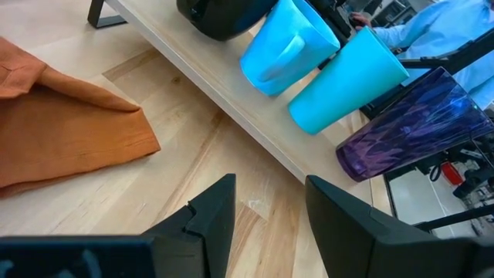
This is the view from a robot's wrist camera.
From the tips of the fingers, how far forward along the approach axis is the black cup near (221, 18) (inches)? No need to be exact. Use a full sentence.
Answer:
The forward offset of the black cup near (221, 18) from the gripper's fingertips along the approach axis is 9 inches.
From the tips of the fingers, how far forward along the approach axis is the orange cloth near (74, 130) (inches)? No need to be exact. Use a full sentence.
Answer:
The forward offset of the orange cloth near (74, 130) from the gripper's fingertips along the approach axis is 3 inches.
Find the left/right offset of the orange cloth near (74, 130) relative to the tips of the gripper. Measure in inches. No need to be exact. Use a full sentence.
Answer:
To be in line with the orange cloth near (74, 130), the fingertips should slide 5 inches left.
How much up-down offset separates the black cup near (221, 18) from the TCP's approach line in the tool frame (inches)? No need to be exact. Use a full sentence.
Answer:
Relative to where the jaws point in the wrist view, the black cup near (221, 18) is 4 inches up.
